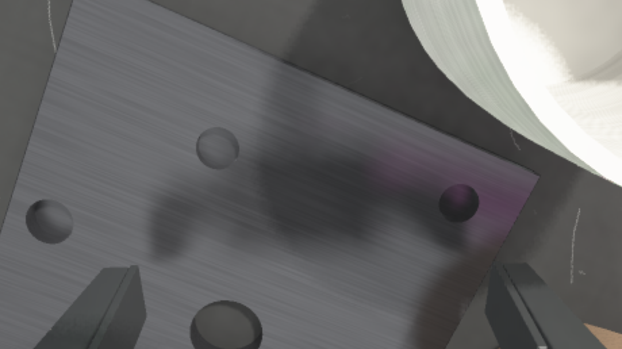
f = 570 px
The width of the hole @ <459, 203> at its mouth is 1cm.
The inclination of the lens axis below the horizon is 76 degrees.
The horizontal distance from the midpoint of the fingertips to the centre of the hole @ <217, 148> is 4cm.
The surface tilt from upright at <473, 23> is 0 degrees.
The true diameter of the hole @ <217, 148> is 1cm.
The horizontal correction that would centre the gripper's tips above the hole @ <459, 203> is 4cm.
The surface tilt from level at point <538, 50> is 0 degrees.
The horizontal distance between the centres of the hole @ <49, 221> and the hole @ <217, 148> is 5cm.
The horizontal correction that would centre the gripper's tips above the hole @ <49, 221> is 7cm.
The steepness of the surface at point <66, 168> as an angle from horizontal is 0 degrees.
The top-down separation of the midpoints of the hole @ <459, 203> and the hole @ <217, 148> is 7cm.
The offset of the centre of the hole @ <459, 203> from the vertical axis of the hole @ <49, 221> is 11cm.
